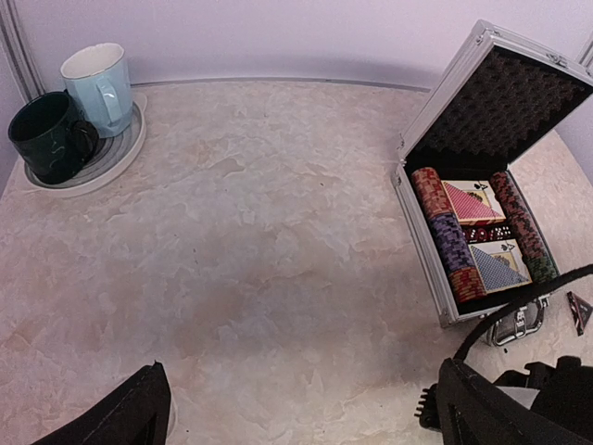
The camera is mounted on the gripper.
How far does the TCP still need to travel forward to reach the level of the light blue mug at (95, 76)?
about 0.267m
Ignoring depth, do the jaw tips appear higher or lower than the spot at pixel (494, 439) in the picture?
higher
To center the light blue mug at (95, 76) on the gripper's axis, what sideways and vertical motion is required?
0.221m to the left, 0.106m up
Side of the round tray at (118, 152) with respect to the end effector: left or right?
left
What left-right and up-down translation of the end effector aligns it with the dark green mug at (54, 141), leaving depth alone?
0.269m to the left, 0.043m up
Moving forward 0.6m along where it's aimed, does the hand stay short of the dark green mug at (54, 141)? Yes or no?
no
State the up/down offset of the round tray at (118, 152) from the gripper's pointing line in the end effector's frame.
0.006m up
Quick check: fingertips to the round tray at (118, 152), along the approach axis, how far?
about 0.312m
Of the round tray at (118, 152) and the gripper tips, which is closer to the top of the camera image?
the round tray at (118, 152)
